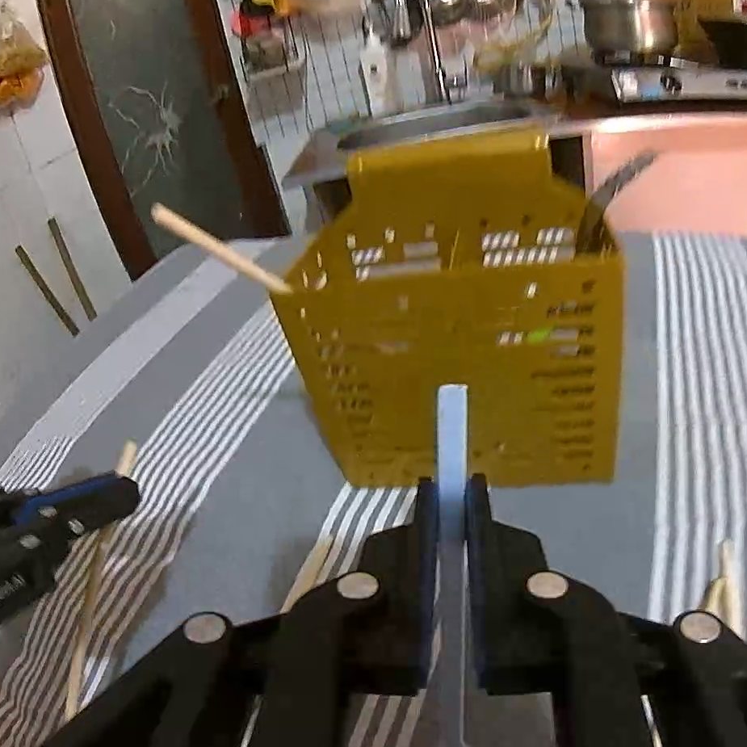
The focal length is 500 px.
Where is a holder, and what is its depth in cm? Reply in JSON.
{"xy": [463, 346], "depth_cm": 21.9}
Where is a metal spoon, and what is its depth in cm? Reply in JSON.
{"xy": [453, 742], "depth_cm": 9.8}
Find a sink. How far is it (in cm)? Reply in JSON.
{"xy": [438, 121], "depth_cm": 110.3}
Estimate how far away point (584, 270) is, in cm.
19.1
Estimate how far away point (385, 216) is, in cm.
26.3
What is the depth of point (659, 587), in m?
0.203
